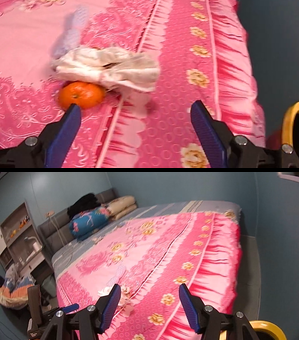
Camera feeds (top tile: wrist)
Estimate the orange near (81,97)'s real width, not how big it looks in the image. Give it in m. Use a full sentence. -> To grasp the orange near (81,97), the gripper must open about 0.039m.
